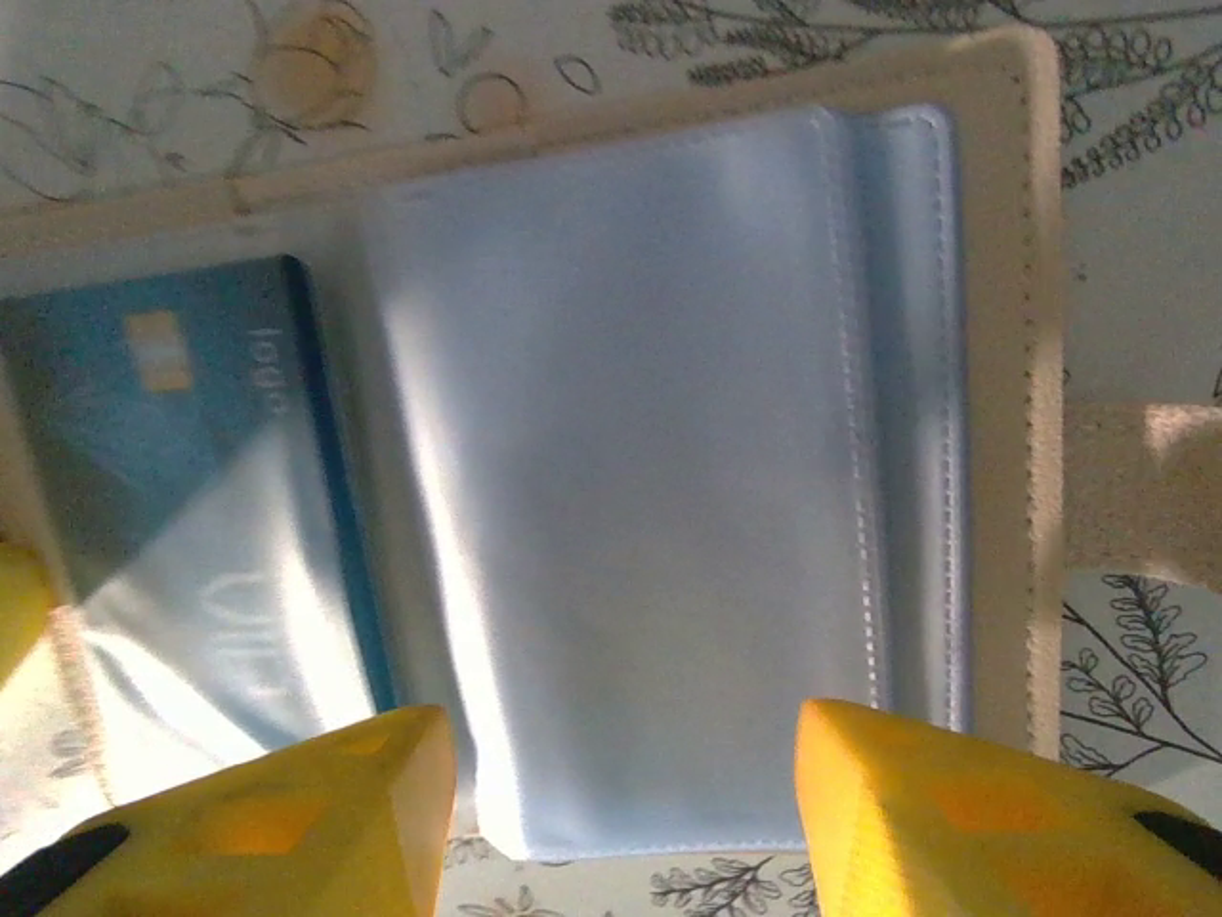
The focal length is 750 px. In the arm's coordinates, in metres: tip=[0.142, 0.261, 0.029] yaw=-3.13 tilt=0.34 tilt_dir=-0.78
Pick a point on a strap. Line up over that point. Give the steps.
Strap: at (1142, 463)
Spot straight below the gripper: (648, 688)
Offset right in the image: about 0.060 m
Offset up in the image: about 0.033 m
Image right, in the arm's axes = (cos(yaw), sin(yaw)) = (cos(-3.13), sin(-3.13)) = (-1.000, -0.012)
Image up, in the arm's axes = (-sin(yaw), cos(yaw)) = (0.012, -1.000)
Move = offset right * image right + offset up * image up = 0.060 * (-1.000, -0.012) + 0.033 * (0.012, -1.000) = (-0.060, -0.034) m
New position = tip + move = (0.142, 0.261) + (-0.060, -0.034) = (0.082, 0.227) m
Length of the move = sqrt((-0.060)^2 + (-0.034)^2) = 0.069 m
Lined up before the move (within 0.02 m)? 0.069 >= 0.02, so no
